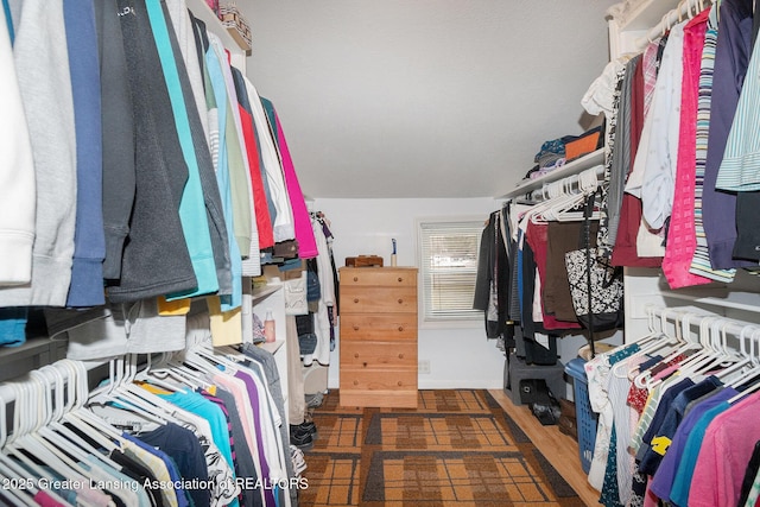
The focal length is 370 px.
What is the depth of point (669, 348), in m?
1.24
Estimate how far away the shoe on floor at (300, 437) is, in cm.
236.3
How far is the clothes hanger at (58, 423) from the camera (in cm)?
67.6
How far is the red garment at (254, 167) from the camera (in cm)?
92.7
